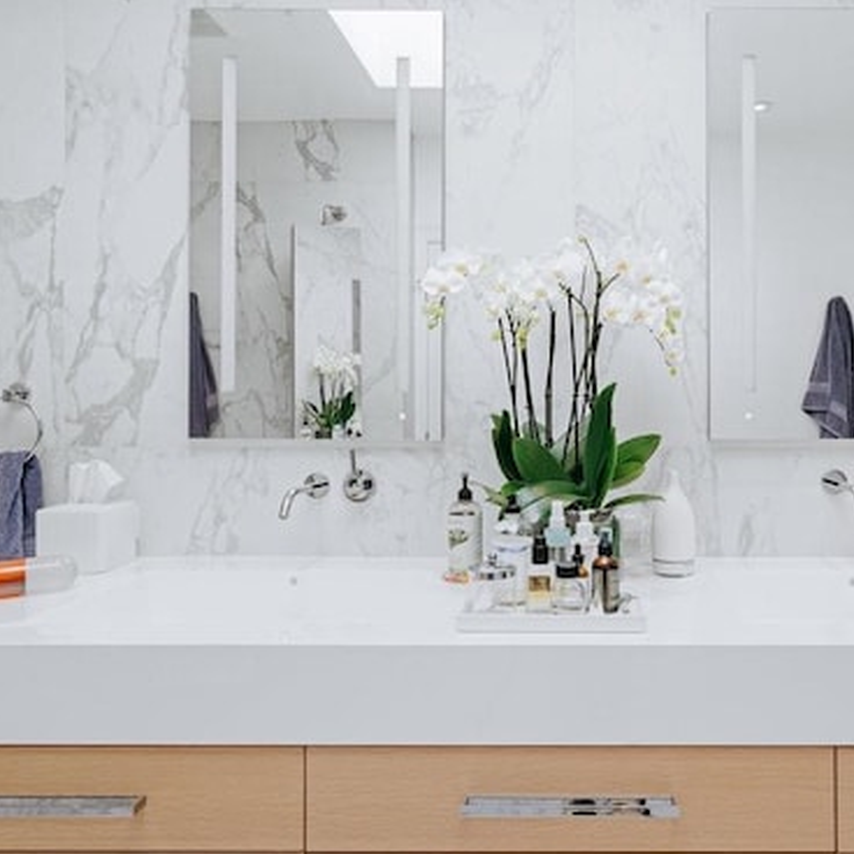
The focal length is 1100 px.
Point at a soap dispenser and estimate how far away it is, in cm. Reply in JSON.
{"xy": [462, 534], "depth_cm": 195.9}
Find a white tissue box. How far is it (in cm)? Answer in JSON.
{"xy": [89, 534], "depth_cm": 196.6}
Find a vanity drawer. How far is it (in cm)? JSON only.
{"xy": [576, 780], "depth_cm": 146.2}
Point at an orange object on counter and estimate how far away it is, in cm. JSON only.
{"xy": [19, 576], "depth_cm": 177.5}
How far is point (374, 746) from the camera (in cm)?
146.4
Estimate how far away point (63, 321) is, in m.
2.12
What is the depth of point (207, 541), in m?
2.13
